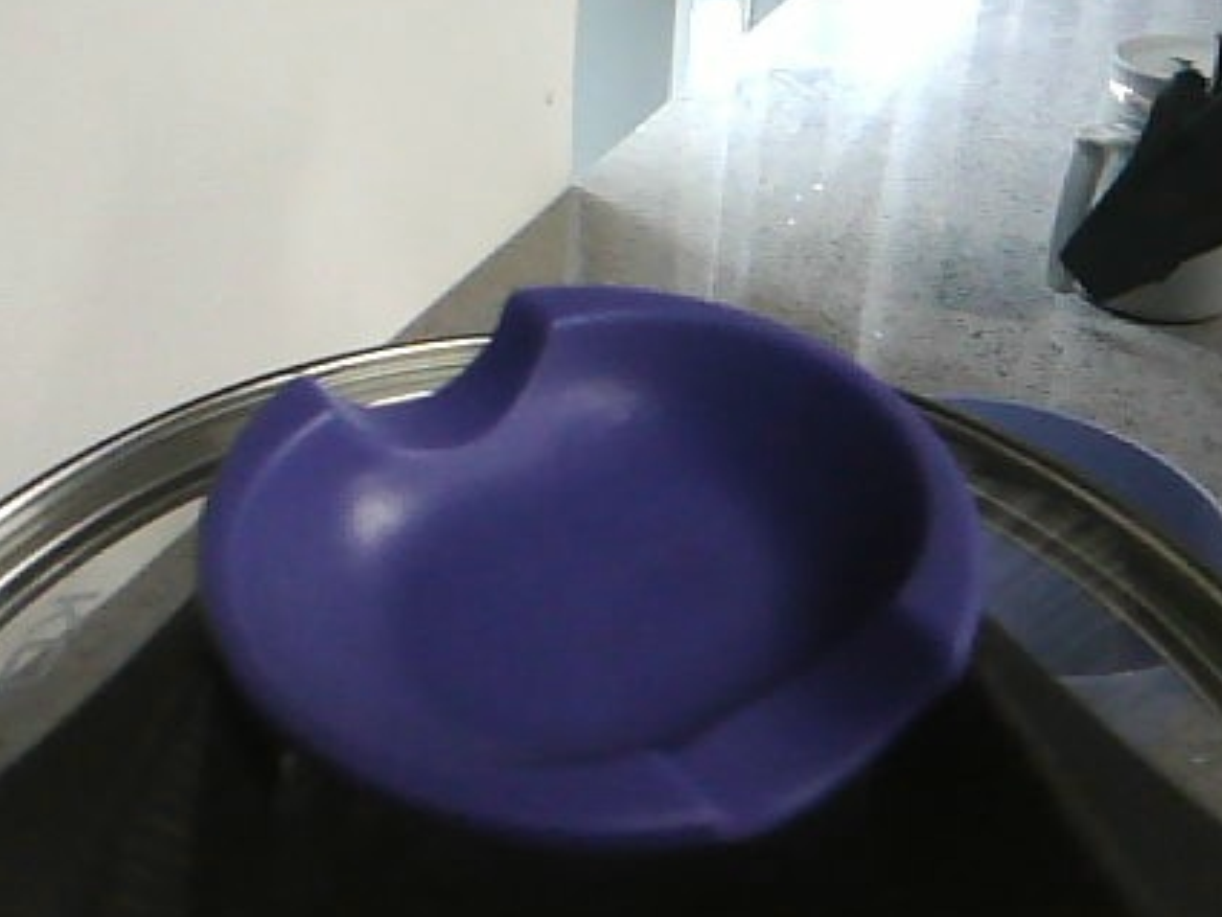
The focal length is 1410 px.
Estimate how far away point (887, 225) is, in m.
0.784
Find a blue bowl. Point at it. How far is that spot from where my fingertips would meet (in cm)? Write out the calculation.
Where the fingertips would meet: pixel (586, 676), depth: about 11.6 cm
Blue bowl: pixel (625, 587), depth: about 11.8 cm
Ahead = object depth - fingertip depth = 11.8 - 11.6 = 0.2 cm
Right of the fingertips: about 0.3 cm
Down from the fingertips: about -0.7 cm
Total distance = sqrt(ahead^2 + right^2 + down^2) = sqrt(0.2^2 + 0.3^2 + (-0.7)^2) = 0.8 cm
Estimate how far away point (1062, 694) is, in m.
0.093
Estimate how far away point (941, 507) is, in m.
0.113
